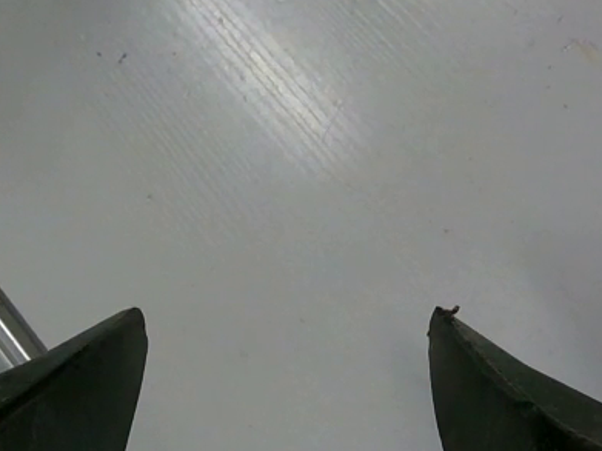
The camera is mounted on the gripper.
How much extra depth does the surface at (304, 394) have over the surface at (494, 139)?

61 millimetres

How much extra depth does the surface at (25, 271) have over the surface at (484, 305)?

119 millimetres

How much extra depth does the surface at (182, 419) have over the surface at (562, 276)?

102 millimetres

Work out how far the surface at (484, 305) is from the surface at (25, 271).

285 millimetres

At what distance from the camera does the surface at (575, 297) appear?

252 millimetres

